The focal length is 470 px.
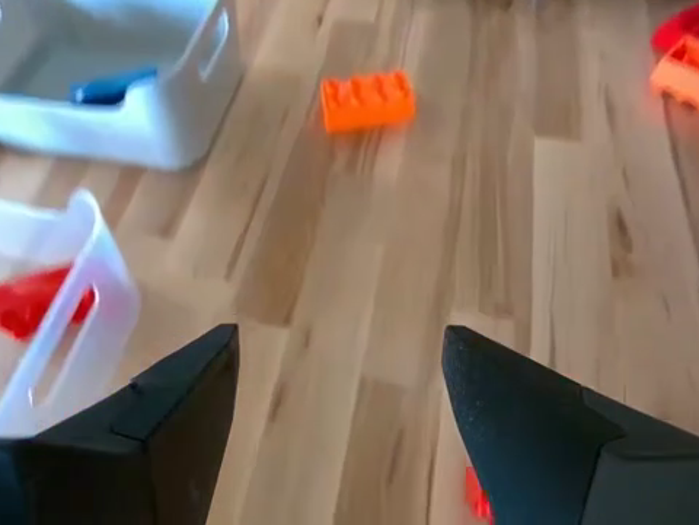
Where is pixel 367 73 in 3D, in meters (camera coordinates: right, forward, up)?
(0.013, 0.370, 0.147)

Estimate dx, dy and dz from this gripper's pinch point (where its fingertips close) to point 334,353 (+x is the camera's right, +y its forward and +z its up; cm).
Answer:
(-0.9, 14.9, -3.0)

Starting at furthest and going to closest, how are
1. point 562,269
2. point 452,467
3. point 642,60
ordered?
point 642,60 → point 562,269 → point 452,467

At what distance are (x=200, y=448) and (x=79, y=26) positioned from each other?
1.398ft

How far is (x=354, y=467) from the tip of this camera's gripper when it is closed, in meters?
0.145

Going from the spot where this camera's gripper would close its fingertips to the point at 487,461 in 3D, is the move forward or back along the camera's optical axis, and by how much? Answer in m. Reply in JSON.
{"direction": "back", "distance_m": 0.019}

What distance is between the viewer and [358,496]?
0.734 ft

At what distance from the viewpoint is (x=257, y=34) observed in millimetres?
397

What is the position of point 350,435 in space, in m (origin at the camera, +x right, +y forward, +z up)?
(0.000, 0.238, -0.087)

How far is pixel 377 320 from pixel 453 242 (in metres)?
0.070

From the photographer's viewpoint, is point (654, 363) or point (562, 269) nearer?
point (654, 363)

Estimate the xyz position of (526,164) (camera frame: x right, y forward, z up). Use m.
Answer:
(0.116, 0.324, 0.065)

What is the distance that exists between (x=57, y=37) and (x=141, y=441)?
17.41 inches

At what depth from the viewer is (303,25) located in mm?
401

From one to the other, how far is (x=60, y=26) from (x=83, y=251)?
28.5 centimetres

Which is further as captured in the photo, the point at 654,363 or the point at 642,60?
the point at 642,60

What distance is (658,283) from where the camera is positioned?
28.0 cm

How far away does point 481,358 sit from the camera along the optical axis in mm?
92

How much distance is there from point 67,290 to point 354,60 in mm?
283

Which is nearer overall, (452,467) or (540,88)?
(452,467)

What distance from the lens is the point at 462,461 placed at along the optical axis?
23.2 cm

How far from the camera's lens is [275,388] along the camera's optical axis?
249 millimetres

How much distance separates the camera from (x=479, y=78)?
0.366m

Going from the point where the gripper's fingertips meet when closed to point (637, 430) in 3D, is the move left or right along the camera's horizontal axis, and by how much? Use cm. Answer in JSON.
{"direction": "right", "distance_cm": 3.8}

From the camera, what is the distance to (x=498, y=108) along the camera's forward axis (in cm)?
35.0

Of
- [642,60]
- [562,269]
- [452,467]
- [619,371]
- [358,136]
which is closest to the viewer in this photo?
[452,467]

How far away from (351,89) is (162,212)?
0.512 feet
